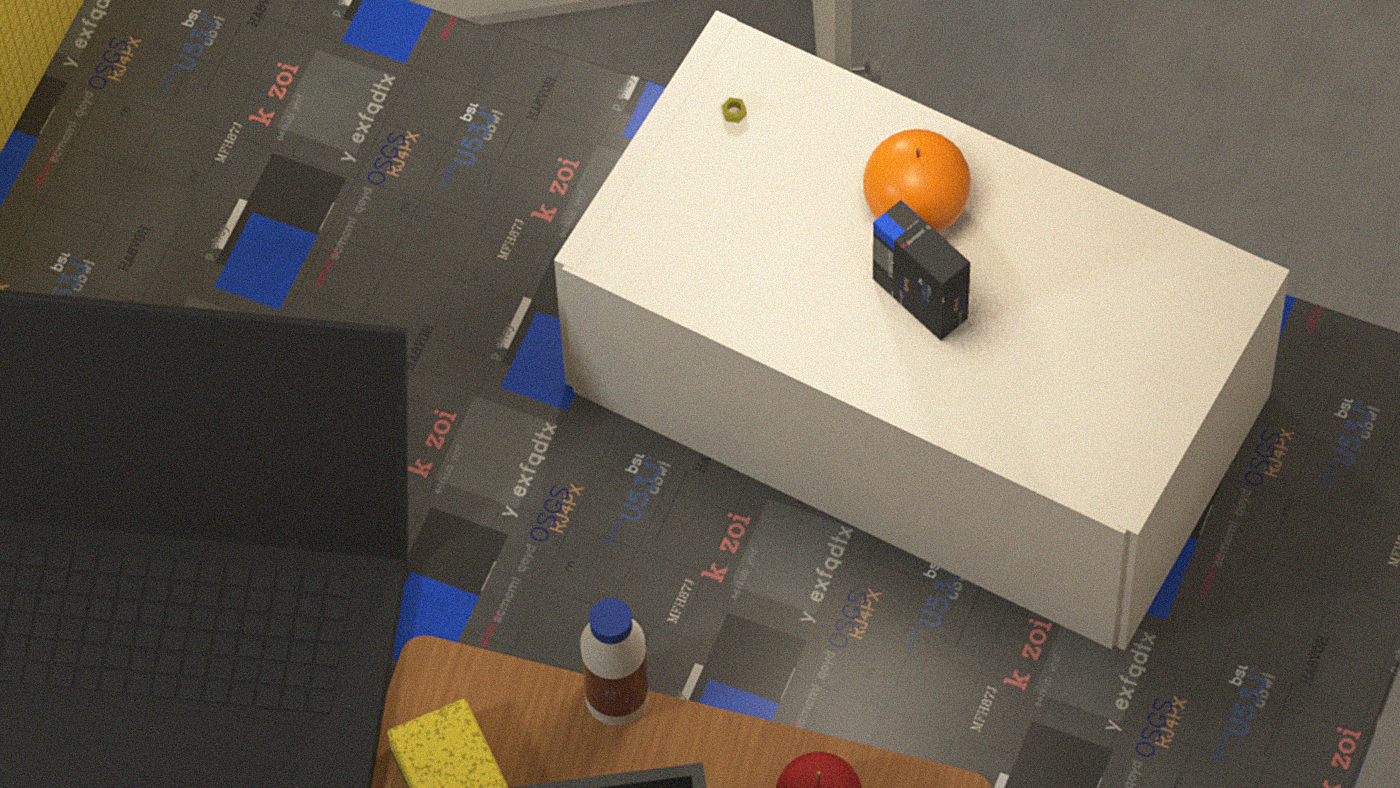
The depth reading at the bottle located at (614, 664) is 3.65 m.
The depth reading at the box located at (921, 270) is 3.61 m.
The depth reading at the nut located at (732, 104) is 3.77 m.
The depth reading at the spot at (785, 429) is 3.74 m.
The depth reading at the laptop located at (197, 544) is 3.80 m.
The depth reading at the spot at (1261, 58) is 5.02 m.
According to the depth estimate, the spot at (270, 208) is 3.95 m from the camera.
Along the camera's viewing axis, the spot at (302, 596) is 3.77 m out.
